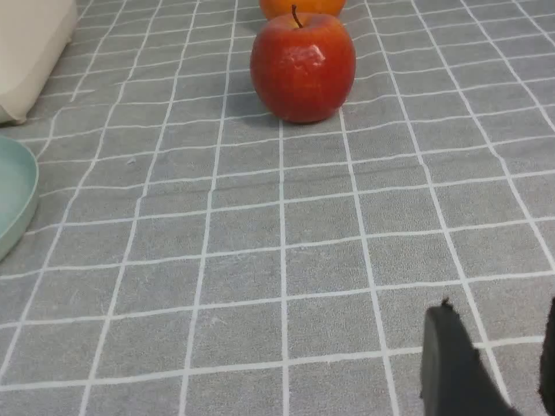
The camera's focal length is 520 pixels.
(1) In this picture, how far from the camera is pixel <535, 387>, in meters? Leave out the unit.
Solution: 0.221
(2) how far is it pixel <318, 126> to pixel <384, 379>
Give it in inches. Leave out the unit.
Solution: 8.5
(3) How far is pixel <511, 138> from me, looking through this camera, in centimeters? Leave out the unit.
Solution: 35.6
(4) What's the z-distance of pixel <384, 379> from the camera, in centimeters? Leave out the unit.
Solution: 23.5
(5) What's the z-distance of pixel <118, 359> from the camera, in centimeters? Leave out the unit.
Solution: 26.5
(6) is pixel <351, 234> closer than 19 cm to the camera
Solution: Nope.
